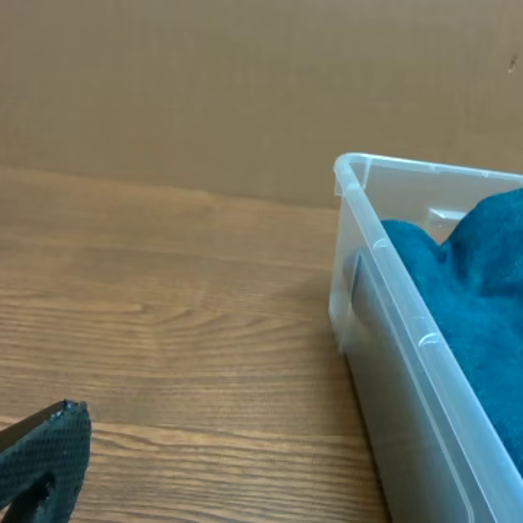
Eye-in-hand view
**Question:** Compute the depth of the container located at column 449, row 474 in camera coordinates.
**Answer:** 169 millimeters

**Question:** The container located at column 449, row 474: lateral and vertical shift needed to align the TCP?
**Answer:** right 49 millimeters, down 71 millimeters

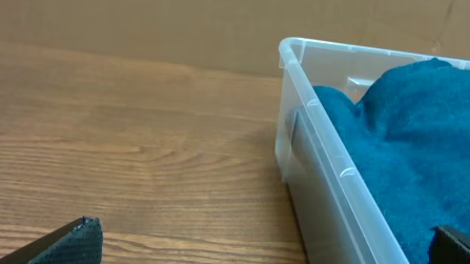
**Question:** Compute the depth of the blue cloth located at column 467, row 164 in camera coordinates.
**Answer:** 246 millimeters

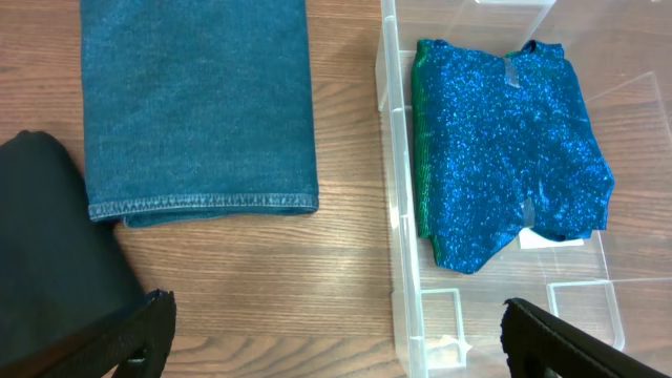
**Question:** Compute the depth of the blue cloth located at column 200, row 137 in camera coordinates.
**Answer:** 322 millimeters

